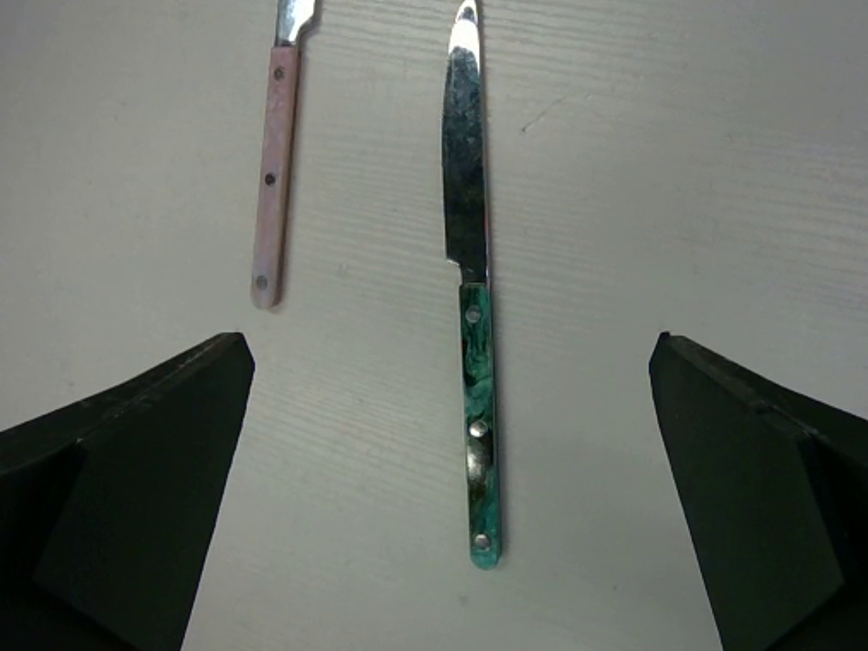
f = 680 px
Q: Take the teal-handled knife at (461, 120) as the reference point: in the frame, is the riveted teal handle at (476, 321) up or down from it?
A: down
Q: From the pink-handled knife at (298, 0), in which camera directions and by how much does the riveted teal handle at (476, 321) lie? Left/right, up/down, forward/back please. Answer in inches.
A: 3.0 in to the right, 5.4 in down and 1.0 in back
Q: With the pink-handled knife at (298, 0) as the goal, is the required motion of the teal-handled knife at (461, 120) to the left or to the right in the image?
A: left
